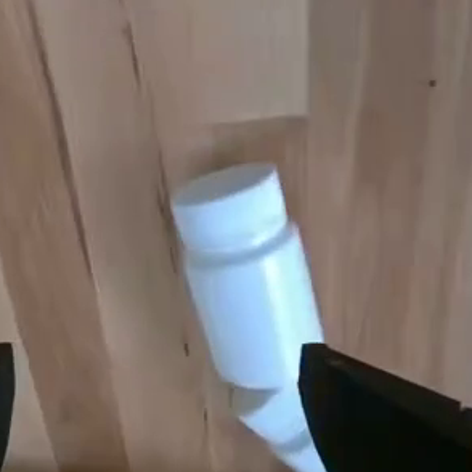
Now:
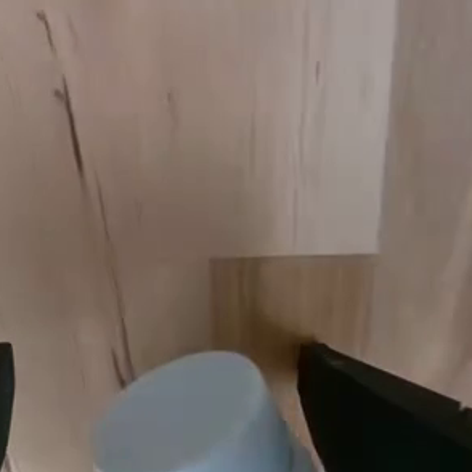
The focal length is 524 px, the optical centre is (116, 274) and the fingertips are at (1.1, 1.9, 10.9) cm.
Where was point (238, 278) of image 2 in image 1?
[229, 134]
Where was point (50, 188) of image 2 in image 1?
[120, 92]
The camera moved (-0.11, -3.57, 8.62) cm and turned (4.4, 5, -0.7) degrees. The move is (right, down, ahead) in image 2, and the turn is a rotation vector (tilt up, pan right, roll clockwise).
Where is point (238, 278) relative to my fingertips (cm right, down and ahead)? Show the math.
Same point in image 1: (229, 134)
Lens distortion: small
With the camera's turn undone = (229, 134) rotated by (-4.4, -5, 0.7) degrees = (182, 179)
Disparity in y = 179 - 278 = -99 px
Pixels from centre = 179 - 274 = -95 px
Depth = (focal length * move down - pixels from centre * move ahead) / disparity = (524 * (-3.57) - (-95) * 8.62) / (-99) = (-1870.68 - (-818.9)) / (-99) = -1051.78 / (-99) = 10.6 cm
Right of the camera = (x - centre x) * depth / focal length = (238 - 116) * 10.6 / 524 = 2.5 cm
Down from the camera = (y - centre y) * depth / focal length = (278 - 274) * 10.6 / 524 = 0.1 cm
Offset = (right, down, depth) - fingertips = (2.5, 0.1, 10.6) - (1.1, 1.9, 10.9) = (1.4, -1.8, -0.3) cm
If I closed now, would that point be between the fingertips? maybe
